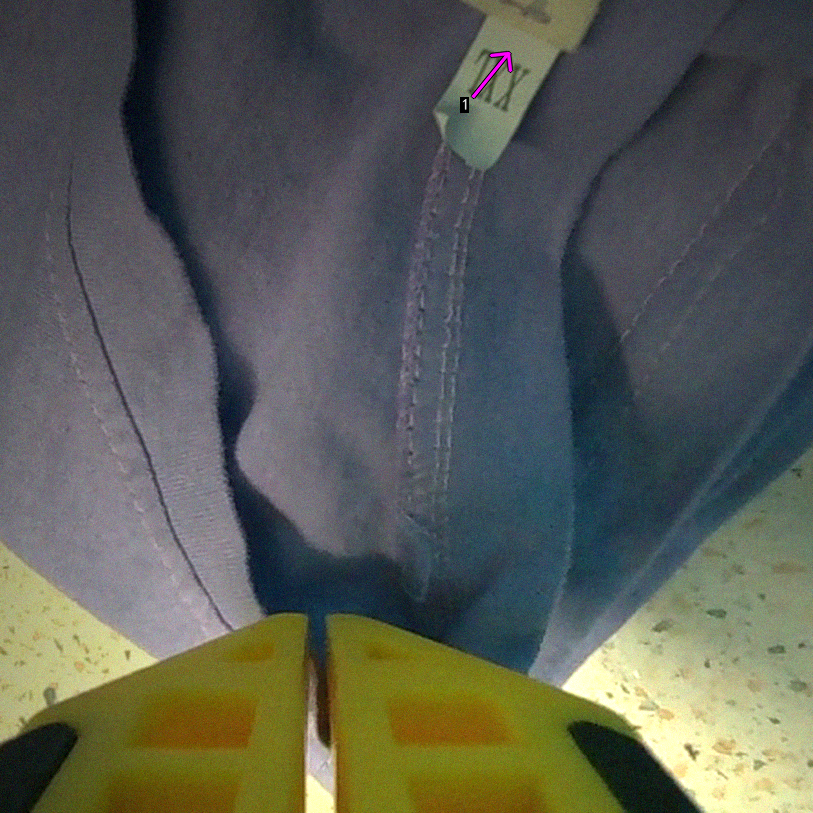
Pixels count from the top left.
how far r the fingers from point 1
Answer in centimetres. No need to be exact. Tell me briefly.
Looks like 8 centimetres.
